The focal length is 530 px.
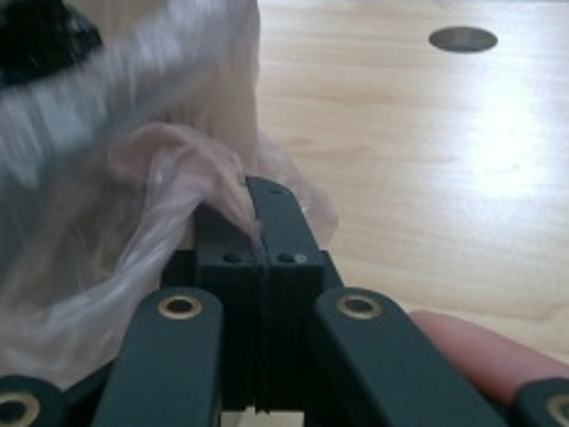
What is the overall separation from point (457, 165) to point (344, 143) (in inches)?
2.60

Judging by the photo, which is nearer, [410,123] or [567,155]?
[567,155]

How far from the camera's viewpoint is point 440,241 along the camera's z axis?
28.1 centimetres

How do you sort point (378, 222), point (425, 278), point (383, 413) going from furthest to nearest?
point (378, 222) > point (425, 278) > point (383, 413)

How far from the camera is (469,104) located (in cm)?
37.3

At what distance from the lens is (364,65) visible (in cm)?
42.1

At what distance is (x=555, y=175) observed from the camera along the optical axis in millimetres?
317

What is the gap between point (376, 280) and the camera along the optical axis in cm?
26.3

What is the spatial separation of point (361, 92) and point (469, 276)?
173mm

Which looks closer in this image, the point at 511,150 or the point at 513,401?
the point at 513,401

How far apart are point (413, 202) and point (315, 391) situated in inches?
9.13

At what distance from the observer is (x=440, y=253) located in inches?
10.86

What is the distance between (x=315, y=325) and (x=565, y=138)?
315 millimetres

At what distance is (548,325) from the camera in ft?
0.81

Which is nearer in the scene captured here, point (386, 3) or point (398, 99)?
point (398, 99)

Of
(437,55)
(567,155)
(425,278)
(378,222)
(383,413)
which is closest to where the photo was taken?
(383,413)

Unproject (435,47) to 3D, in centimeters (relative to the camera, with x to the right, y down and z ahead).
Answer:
(11.6, -13.0, 43.6)

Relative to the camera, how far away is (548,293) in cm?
25.7

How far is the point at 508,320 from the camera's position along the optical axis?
24.7 cm

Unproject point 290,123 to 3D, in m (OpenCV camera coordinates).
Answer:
(0.003, -0.061, 0.363)

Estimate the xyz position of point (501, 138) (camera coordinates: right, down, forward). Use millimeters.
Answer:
(128, -45, 343)

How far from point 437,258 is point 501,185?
0.225ft

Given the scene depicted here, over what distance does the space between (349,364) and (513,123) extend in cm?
32.5
